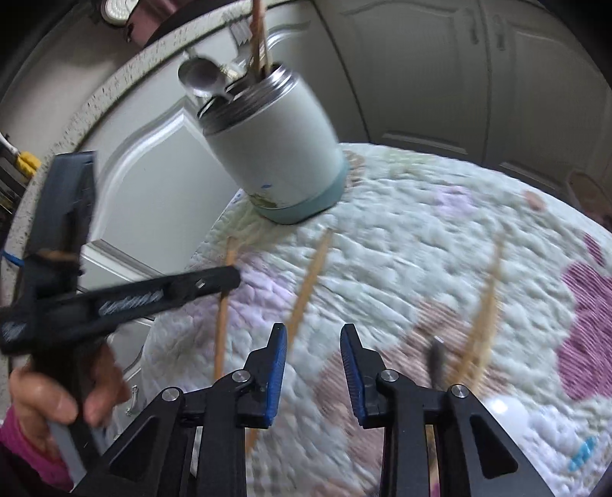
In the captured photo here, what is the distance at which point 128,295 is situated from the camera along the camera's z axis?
80 millimetres

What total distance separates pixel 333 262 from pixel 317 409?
110 millimetres

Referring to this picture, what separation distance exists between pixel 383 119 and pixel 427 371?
2.805 ft

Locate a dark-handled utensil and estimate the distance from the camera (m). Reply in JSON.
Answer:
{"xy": [437, 351], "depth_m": 0.128}

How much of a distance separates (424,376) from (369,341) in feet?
0.144

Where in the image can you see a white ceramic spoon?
(508,415)

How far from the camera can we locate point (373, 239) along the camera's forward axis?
17.8 cm

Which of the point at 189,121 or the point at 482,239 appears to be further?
the point at 189,121

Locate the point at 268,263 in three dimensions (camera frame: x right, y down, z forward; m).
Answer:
(-0.035, -0.007, 0.209)

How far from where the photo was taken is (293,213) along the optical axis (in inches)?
8.11

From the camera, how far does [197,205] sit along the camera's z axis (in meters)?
0.408

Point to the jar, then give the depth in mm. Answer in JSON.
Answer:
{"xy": [279, 153], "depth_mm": 154}

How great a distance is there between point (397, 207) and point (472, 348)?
124 millimetres

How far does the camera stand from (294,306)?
0.182 metres

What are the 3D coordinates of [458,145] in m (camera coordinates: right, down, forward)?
(0.510, -0.428, 0.594)

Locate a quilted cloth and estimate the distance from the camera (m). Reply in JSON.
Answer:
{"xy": [440, 245], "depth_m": 0.152}

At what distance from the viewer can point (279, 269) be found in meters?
0.202

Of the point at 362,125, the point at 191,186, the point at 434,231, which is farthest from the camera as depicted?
the point at 362,125

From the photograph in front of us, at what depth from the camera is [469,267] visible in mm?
138

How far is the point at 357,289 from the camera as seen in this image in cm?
16.7

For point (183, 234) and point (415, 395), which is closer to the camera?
point (415, 395)

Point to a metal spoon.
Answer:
(201, 78)
